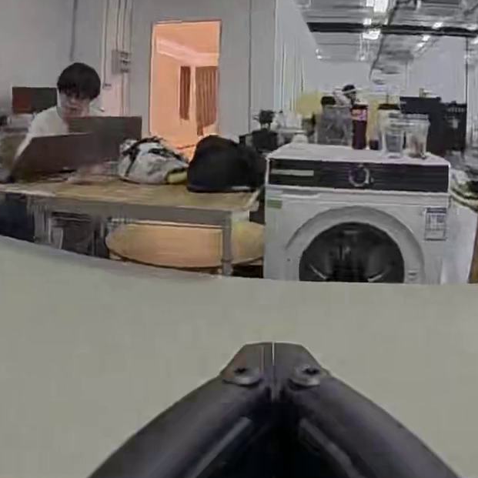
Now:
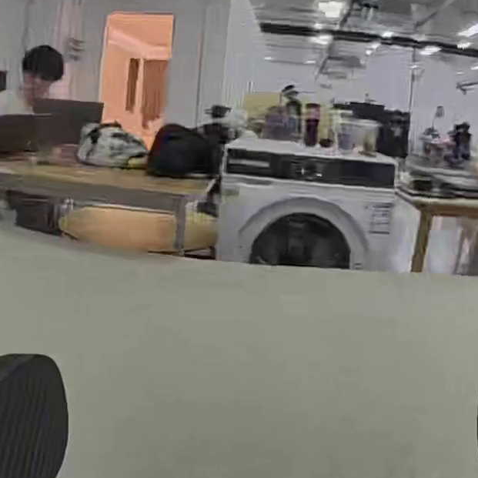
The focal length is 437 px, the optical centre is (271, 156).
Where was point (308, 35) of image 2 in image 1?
[357, 32]
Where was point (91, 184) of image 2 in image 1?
[128, 203]
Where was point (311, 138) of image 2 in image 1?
[360, 141]
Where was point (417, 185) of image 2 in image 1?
[473, 187]
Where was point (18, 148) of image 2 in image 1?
[57, 169]
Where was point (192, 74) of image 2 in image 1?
[242, 79]
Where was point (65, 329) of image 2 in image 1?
[92, 363]
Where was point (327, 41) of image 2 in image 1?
[377, 36]
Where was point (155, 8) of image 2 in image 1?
[200, 15]
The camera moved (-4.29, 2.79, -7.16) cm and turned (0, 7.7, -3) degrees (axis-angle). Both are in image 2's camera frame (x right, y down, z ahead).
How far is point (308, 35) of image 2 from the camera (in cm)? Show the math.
Match in image 1: (357, 32)
Lens distortion: too large to triangulate
Estimated depth ≈ 828.0 cm
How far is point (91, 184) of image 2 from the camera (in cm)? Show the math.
Match in image 1: (128, 203)
Lens distortion: too large to triangulate
Estimated depth ≈ 124.8 cm
